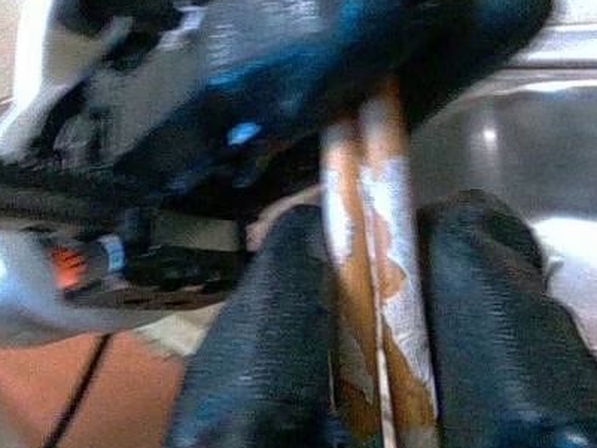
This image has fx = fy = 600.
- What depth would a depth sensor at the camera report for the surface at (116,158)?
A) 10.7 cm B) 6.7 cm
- A)
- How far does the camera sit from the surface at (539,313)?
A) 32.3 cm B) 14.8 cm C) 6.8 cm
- C)
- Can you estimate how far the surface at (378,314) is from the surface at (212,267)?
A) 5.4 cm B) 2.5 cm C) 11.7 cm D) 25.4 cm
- A)
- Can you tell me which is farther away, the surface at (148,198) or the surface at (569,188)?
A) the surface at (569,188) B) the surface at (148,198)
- A)
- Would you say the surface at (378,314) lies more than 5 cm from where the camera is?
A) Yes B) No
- A)
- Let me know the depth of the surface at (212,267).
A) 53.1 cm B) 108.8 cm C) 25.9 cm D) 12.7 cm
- D)
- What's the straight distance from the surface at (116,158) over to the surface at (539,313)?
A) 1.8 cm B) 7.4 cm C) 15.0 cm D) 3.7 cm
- B)
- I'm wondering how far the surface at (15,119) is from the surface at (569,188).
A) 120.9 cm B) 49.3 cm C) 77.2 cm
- B)
